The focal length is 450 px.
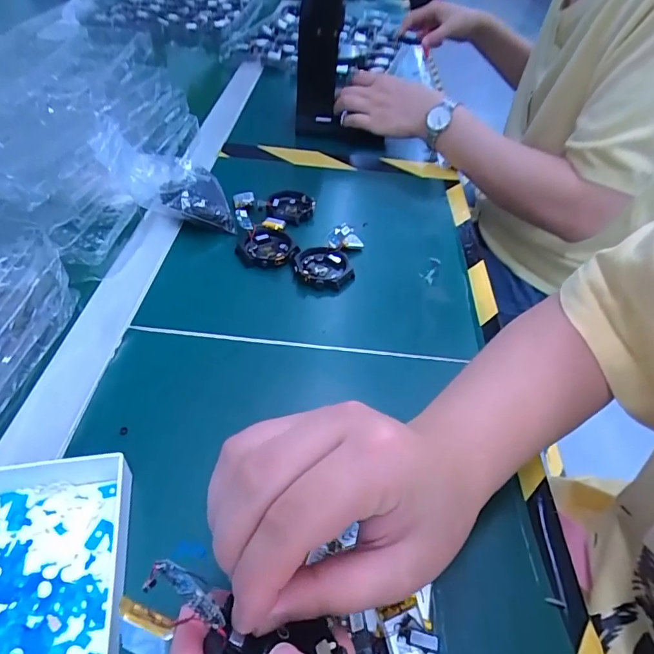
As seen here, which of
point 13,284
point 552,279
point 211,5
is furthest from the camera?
point 211,5

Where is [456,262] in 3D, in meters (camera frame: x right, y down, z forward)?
(0.127, -0.062, 0.442)

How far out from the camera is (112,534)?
0.243 m

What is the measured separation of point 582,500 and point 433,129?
0.425m

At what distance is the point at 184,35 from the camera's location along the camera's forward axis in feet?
2.859

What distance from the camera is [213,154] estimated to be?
1.826 ft

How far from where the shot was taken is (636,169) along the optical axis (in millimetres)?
461

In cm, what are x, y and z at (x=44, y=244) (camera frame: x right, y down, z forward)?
(-20.3, -6.0, 32.7)

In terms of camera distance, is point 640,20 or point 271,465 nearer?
point 271,465

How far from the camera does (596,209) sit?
485mm

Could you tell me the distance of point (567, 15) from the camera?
1.831ft

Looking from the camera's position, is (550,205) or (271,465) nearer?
(271,465)

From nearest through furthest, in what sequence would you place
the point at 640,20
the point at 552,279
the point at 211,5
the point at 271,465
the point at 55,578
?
the point at 271,465 < the point at 55,578 < the point at 640,20 < the point at 552,279 < the point at 211,5

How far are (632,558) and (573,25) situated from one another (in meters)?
0.577

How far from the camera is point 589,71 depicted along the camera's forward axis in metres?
0.489

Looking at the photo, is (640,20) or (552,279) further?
(552,279)

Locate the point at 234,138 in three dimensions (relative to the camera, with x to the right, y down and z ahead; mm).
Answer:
(-160, -324, 783)

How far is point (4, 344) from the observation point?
0.974ft

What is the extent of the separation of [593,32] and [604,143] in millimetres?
136

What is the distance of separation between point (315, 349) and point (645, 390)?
21.9 cm

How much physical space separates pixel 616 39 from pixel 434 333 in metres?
0.356

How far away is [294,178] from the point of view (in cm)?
56.3

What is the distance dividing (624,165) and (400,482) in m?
0.465
